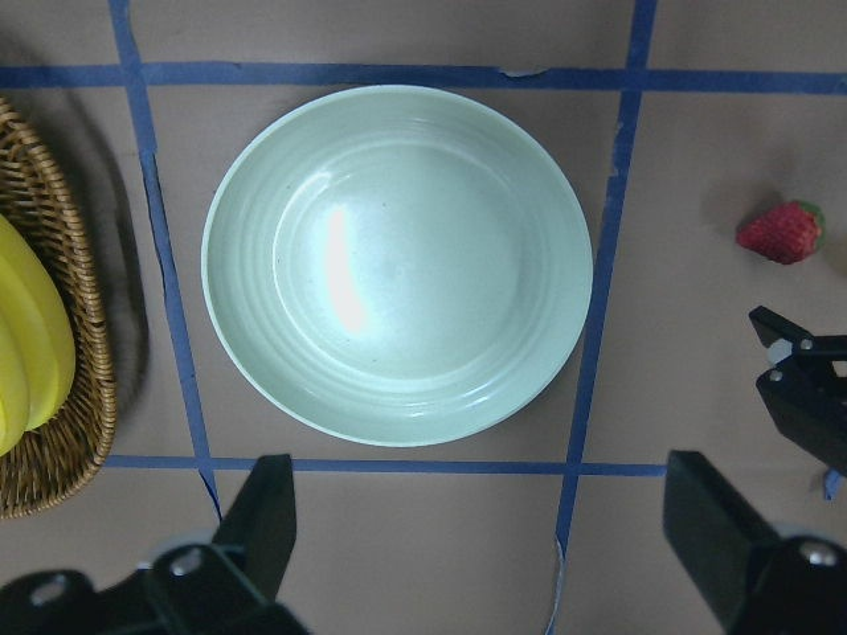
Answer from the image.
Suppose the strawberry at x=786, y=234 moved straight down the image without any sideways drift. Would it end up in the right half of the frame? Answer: yes
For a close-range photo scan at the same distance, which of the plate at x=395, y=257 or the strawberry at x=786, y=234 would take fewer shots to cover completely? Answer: the strawberry
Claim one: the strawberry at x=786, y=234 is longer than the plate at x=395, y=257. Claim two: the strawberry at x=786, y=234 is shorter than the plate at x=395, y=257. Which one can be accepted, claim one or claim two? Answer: claim two
